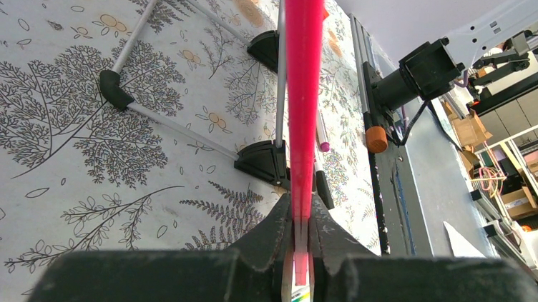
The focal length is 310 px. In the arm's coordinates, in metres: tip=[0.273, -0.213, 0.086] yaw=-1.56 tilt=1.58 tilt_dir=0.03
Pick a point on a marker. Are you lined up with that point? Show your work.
Marker: pixel (323, 139)
Where the gripper would land if it went straight down: (212, 250)
Gap right in the image ≈ 0.101 m
Gap up in the image ≈ 0.166 m
Image right, in the arm's axes = (cos(yaw), sin(yaw)) = (cos(-1.56), sin(-1.56)) = (0.011, -1.000)
Image up, in the arm's axes = (-sin(yaw), cos(yaw)) = (1.000, 0.011)
Move = gap right × image right + gap up × image up = 0.101 × (0.011, -1.000) + 0.166 × (1.000, 0.011) = (0.167, -0.099) m
Goal = tip + move = (0.273, -0.213) + (0.167, -0.099) = (0.440, -0.312) m
Distance to move = √(0.167² + (-0.099)²) = 0.194 m
Lined up (within 0.02 m)? 0.194 ≥ 0.02, so no
